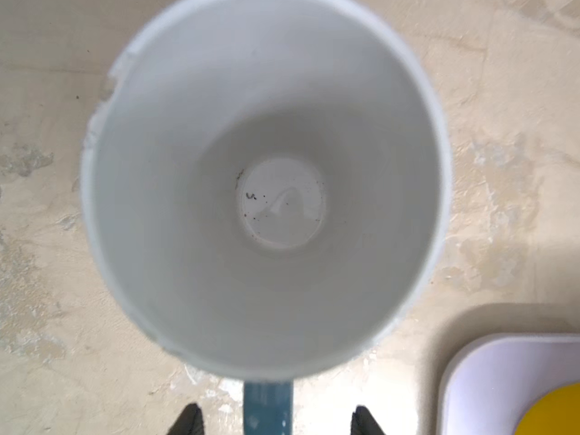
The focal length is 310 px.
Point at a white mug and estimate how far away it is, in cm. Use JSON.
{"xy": [265, 180], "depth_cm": 16.9}
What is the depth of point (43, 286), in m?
0.181
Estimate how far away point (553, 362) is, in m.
0.170
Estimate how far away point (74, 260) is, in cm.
17.9
